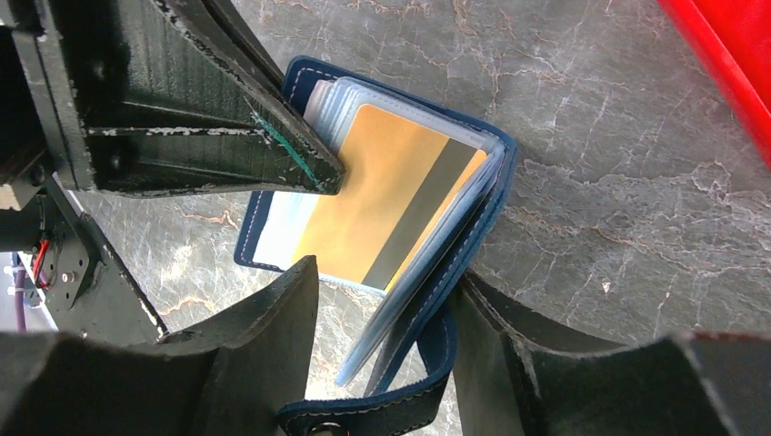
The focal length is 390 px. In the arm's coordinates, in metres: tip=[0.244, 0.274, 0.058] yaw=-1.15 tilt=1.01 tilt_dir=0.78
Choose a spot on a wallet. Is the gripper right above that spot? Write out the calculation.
Wallet: at (392, 412)
Where the gripper would land: (406, 259)
Gap right in the picture: about 0.029 m, after correcting for the viewing angle (in raw pixels, the point is left of the landing spot)
Gap up in the picture: about -0.031 m
Picture right, in the arm's axes = (cos(yaw), sin(yaw)) = (cos(-1.15), sin(-1.15)) = (0.408, -0.913)
Picture up, in the arm's axes = (-sin(yaw), cos(yaw)) = (0.913, 0.408)
Move = gap right * picture right + gap up * picture up = 0.029 * (0.408, -0.913) + (-0.031) * (0.913, 0.408) = (-0.016, -0.039) m
Goal = tip + move = (0.244, 0.274) + (-0.016, -0.039) = (0.228, 0.235) m
Length of the move = sqrt((-0.016)^2 + (-0.039)^2) = 0.042 m
Lined up (within 0.02 m)? 0.042 >= 0.02, so no
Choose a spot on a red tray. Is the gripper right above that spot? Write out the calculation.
Red tray: at (724, 26)
Where the gripper would land: (406, 259)
Gap right in the picture: about 0.106 m
Gap up in the picture: about 0.072 m
Picture right, in the arm's axes = (cos(yaw), sin(yaw)) = (cos(-1.15), sin(-1.15)) = (0.408, -0.913)
Picture up, in the arm's axes = (-sin(yaw), cos(yaw)) = (0.913, 0.408)
Move = gap right * picture right + gap up * picture up = 0.106 * (0.408, -0.913) + 0.072 * (0.913, 0.408) = (0.109, -0.067) m
Goal = tip + move = (0.244, 0.274) + (0.109, -0.067) = (0.353, 0.207) m
Length of the move = sqrt(0.109^2 + (-0.067)^2) = 0.128 m
Lined up (within 0.02 m)? 0.128 >= 0.02, so no
